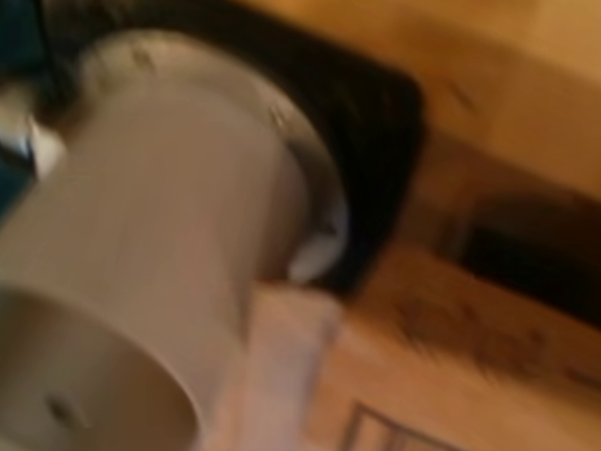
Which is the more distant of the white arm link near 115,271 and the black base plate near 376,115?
black base plate
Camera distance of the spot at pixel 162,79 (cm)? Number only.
34.8
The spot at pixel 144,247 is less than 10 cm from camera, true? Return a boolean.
false
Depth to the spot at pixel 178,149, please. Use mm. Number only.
323
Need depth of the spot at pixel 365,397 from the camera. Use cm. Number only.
29.0
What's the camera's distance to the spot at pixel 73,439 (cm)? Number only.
25.7
